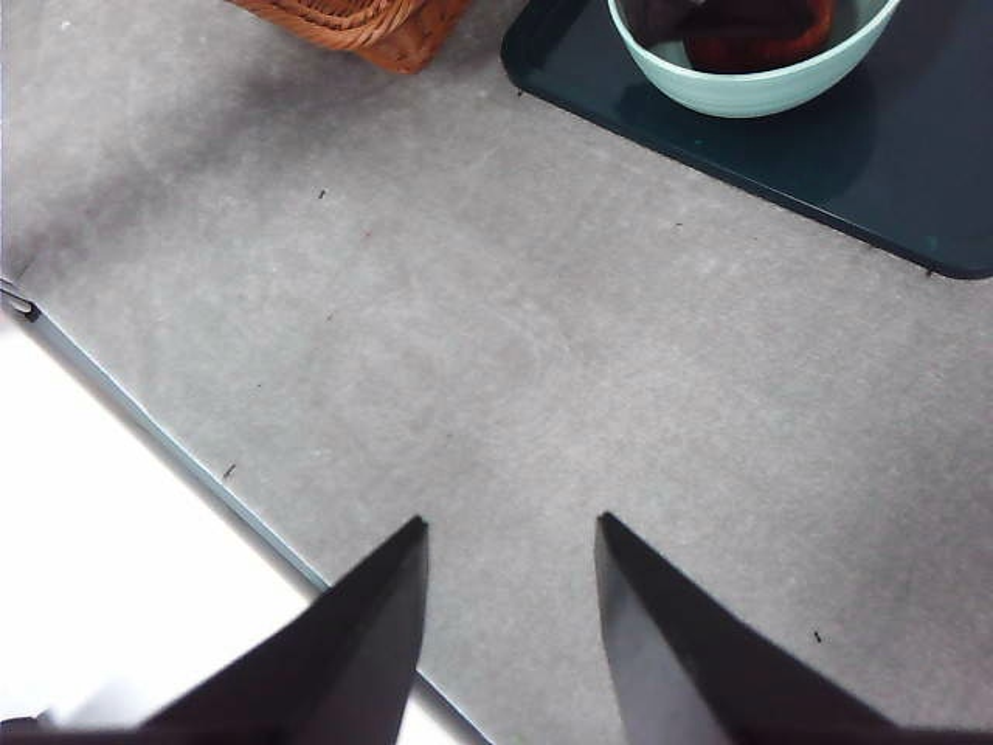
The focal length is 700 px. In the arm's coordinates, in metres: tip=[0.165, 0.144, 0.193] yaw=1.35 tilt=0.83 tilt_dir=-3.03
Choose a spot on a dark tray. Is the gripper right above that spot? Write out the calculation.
Dark tray: pixel (885, 159)
Where the gripper would land: (654, 609)
Offset right in the picture: about 0.111 m
Offset up in the picture: about 0.179 m
Picture right, in the arm's axes = (cos(yaw), sin(yaw)) = (cos(1.35), sin(1.35)) = (0.219, 0.976)
Picture up, in the arm's axes = (-sin(yaw), cos(yaw)) = (-0.976, 0.219)
Move = offset right * picture right + offset up * picture up = 0.111 * (0.219, 0.976) + 0.179 * (-0.976, 0.219) = (-0.150, 0.148) m
New position = tip + move = (0.165, 0.144) + (-0.150, 0.148) = (0.015, 0.292) m
Length of the move = sqrt((-0.150)^2 + 0.148^2) = 0.211 m
Lined up (within 0.02 m)? 0.211 >= 0.02, so no
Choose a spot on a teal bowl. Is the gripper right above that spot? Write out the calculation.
Teal bowl: pixel (756, 93)
Where the gripper would land: (654, 609)
Offset right in the picture: about 0.060 m
Offset up in the picture: about 0.184 m
Picture right, in the arm's axes = (cos(yaw), sin(yaw)) = (cos(1.35), sin(1.35)) = (0.219, 0.976)
Picture up, in the arm's axes = (-sin(yaw), cos(yaw)) = (-0.976, 0.219)
Move = offset right * picture right + offset up * picture up = 0.060 * (0.219, 0.976) + 0.184 * (-0.976, 0.219) = (-0.166, 0.099) m
New position = tip + move = (0.165, 0.144) + (-0.166, 0.099) = (-0.001, 0.243) m
Length of the move = sqrt((-0.166)^2 + 0.099^2) = 0.193 m
Lined up (within 0.02 m)? 0.193 >= 0.02, so no
